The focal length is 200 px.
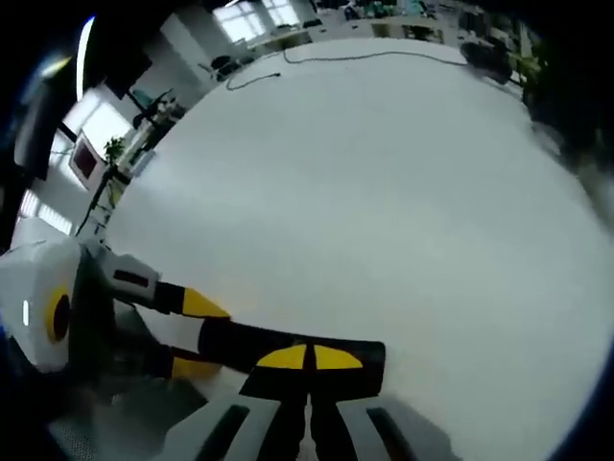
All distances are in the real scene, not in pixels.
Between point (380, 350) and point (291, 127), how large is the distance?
11.23 inches

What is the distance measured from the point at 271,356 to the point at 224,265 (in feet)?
0.413

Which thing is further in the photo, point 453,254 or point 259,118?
point 259,118

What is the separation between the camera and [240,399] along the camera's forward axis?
0.171 ft

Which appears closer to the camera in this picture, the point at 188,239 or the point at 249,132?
the point at 188,239

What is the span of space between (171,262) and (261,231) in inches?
5.59

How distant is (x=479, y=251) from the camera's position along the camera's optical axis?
0.392 ft

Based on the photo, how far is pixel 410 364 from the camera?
0.109 meters

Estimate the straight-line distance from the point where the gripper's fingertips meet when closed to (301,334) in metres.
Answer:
0.019

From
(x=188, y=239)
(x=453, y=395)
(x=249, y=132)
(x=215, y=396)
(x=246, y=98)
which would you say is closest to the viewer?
(x=453, y=395)

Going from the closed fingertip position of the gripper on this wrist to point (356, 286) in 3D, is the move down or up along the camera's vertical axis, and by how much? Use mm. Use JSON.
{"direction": "up", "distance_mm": 28}

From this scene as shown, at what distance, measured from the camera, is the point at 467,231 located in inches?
5.05

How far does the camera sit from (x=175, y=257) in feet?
0.728

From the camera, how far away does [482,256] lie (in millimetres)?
117

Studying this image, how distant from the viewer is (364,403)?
52 millimetres

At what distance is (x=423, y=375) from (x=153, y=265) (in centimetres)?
34.2

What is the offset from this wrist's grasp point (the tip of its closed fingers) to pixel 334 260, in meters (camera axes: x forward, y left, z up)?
(0.029, -0.009, 0.046)

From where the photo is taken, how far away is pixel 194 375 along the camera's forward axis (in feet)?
0.398

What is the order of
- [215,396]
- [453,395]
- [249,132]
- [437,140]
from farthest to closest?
[249,132] → [437,140] → [215,396] → [453,395]

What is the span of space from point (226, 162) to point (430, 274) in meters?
0.291

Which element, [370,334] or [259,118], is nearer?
[370,334]

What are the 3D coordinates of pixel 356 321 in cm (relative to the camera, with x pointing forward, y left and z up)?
(13.4, -3.4, -5.1)

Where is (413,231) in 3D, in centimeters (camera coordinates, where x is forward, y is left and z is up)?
(14.5, -8.3, 1.3)

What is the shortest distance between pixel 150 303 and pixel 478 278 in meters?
0.241

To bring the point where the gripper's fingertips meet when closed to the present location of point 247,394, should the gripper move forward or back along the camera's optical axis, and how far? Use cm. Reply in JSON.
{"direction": "back", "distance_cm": 7.1}

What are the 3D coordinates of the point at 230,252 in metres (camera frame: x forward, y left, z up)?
(0.193, 0.077, -0.003)

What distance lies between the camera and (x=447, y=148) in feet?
0.534
